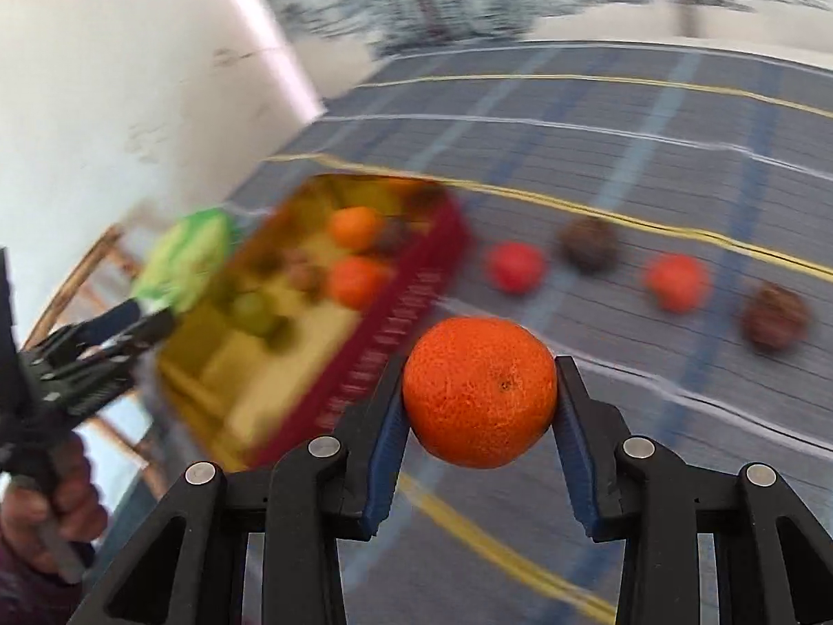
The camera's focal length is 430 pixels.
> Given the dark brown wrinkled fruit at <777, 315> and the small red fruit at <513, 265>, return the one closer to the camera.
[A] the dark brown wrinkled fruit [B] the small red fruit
A
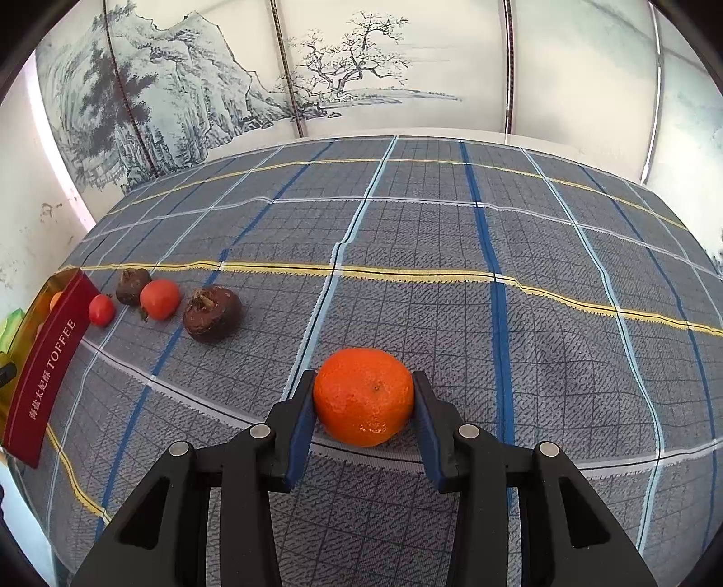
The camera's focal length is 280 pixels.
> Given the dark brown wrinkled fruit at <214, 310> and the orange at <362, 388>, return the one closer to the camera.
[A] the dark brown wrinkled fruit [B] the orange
B
